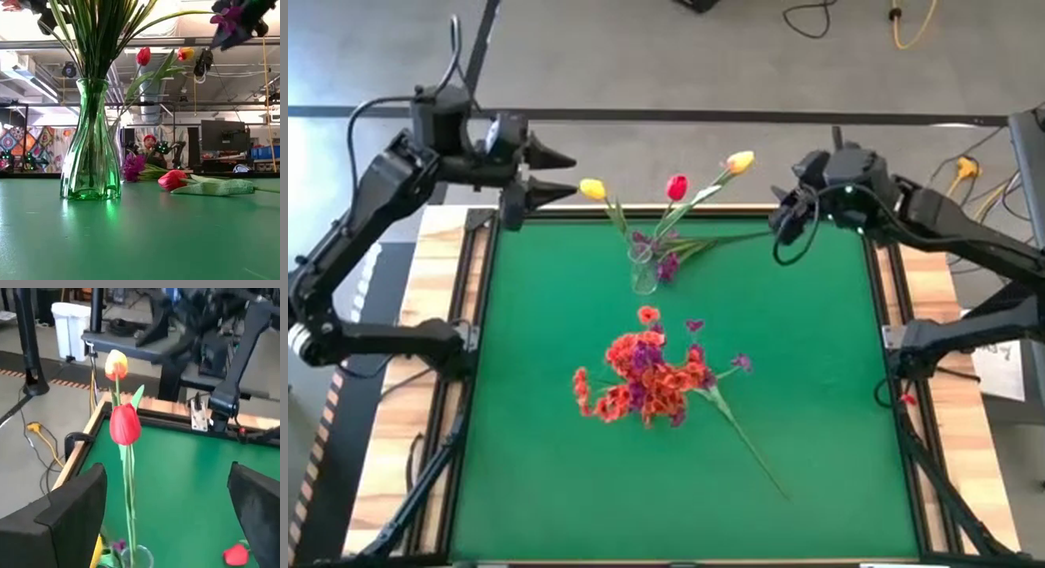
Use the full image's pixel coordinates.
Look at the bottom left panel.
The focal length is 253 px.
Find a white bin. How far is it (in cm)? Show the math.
Pixel: (70, 328)
Edges: (67, 356), (71, 303)
Span in the image = √((71 − 67)² + (356 − 303)²) = 53 px
Physical span ≈ 60.7 cm
Distance from the camera = focal length × physical span / span in the image = 253 × 60.7 / 53 = 289.8 cm
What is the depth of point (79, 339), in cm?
298.0
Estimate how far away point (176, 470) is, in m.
0.667
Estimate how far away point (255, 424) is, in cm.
87.9
